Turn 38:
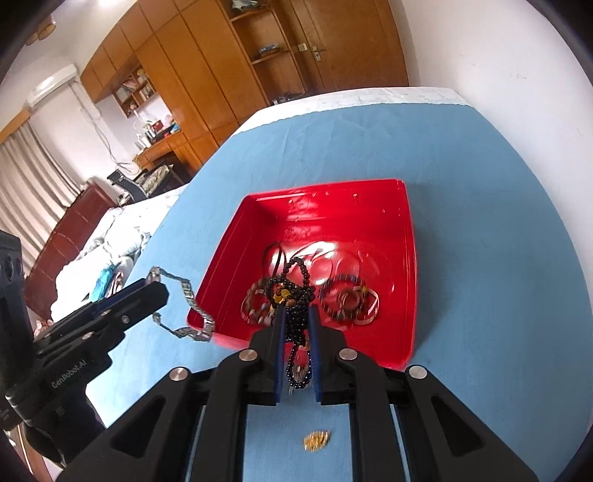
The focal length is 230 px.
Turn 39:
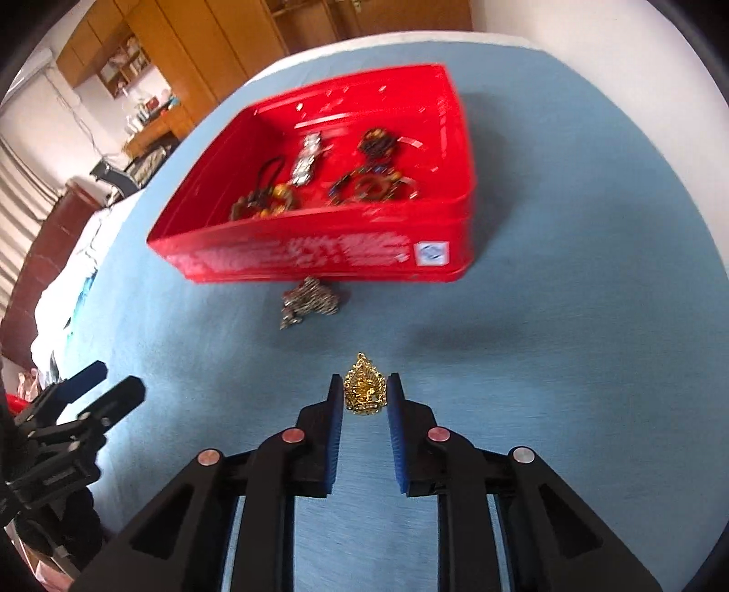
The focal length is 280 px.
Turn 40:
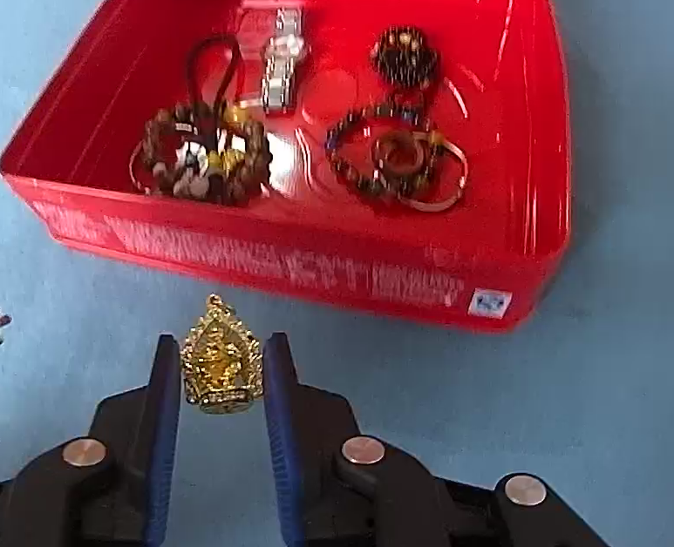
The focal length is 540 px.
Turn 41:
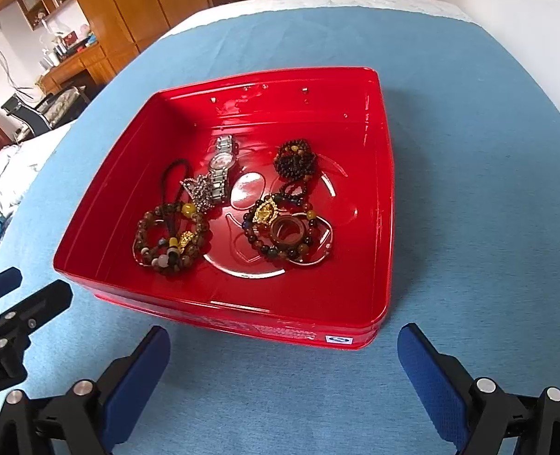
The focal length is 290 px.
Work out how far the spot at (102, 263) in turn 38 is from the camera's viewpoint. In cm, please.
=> Around 101.1 cm
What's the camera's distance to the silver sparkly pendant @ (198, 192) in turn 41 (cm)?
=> Around 24.9 cm
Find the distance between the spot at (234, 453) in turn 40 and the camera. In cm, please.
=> Around 21.1 cm
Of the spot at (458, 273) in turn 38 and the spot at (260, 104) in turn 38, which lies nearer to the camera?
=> The spot at (458, 273) in turn 38
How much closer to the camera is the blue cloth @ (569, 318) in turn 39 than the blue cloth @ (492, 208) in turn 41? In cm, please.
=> 6.2 cm
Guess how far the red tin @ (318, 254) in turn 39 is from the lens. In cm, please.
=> Around 16.8 cm
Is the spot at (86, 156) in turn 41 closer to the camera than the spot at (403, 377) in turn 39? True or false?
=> False
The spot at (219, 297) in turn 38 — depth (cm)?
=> Around 29.8 cm
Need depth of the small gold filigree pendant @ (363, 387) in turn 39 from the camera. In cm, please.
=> Around 11.9 cm
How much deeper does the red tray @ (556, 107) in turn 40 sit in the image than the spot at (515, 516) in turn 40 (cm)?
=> Around 13.6 cm
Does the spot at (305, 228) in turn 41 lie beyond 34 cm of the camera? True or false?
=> False
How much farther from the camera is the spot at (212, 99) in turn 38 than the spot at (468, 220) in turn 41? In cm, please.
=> 151.3 cm
